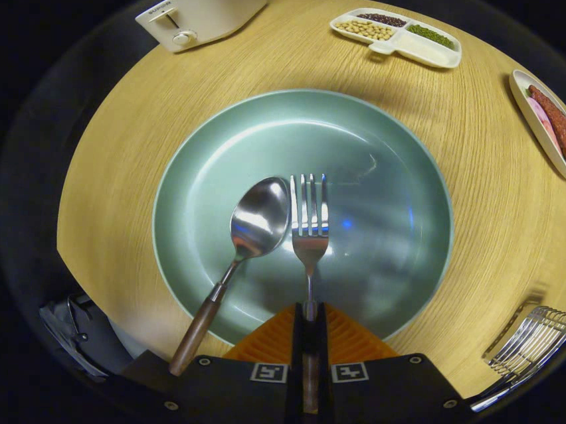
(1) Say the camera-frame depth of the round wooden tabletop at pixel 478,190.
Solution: about 13.2 cm
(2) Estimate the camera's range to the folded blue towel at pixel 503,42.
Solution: I can't spot any folded blue towel.
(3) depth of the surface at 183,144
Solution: about 15.0 cm
